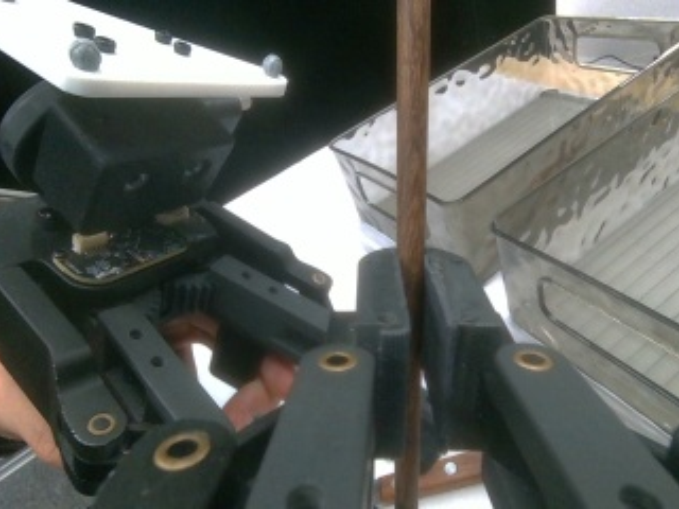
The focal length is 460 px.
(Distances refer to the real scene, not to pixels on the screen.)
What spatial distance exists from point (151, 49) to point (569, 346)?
0.229 metres

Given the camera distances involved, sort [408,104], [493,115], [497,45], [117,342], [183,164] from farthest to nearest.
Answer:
[493,115], [497,45], [183,164], [117,342], [408,104]

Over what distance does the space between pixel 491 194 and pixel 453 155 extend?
18.1 centimetres

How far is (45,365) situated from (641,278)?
296 millimetres

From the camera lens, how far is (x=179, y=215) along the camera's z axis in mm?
162

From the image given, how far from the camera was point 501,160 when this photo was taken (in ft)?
1.342

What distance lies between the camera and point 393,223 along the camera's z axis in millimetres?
353

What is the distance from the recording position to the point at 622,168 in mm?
276

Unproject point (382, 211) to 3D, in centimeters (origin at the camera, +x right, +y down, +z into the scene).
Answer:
(3.5, -3.4, 36.0)

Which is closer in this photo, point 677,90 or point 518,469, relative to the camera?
point 518,469

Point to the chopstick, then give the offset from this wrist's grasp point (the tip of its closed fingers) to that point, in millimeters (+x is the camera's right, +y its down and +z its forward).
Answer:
[410, 128], offset (-3, -30, -28)

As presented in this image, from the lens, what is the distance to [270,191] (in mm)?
508

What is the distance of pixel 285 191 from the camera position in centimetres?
49.8

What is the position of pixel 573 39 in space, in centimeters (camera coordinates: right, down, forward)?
(22.3, -20.5, 42.3)

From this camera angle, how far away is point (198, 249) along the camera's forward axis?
6.12 inches

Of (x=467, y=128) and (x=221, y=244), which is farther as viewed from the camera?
(x=467, y=128)

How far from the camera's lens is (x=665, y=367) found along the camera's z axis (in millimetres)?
224

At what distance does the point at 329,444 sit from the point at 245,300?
0.366 feet
